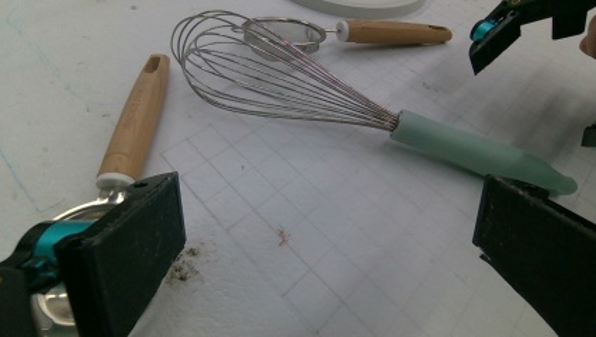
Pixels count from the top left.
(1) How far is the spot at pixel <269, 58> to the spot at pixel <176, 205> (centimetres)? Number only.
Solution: 20.3
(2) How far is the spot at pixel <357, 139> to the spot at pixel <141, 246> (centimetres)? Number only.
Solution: 17.8
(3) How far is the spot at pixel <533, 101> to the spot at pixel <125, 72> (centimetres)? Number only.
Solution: 34.9
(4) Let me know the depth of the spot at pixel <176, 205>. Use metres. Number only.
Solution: 0.087
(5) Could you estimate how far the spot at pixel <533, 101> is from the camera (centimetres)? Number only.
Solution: 27.0
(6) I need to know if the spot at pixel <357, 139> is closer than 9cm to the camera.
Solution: No.
